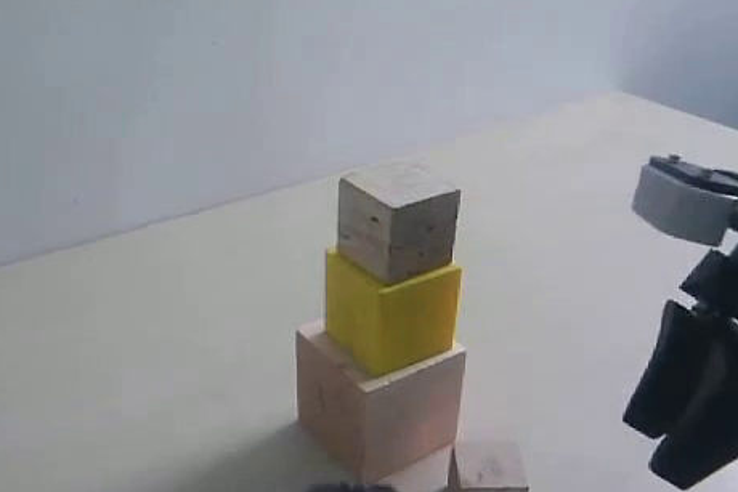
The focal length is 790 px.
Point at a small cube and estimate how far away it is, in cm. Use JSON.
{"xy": [397, 209], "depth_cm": 41.8}
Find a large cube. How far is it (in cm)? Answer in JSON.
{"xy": [382, 423], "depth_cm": 48.7}
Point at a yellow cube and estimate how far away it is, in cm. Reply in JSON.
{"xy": [397, 324], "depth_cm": 46.0}
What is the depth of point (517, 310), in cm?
67.9
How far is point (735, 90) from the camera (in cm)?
132.3
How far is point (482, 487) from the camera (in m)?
0.458
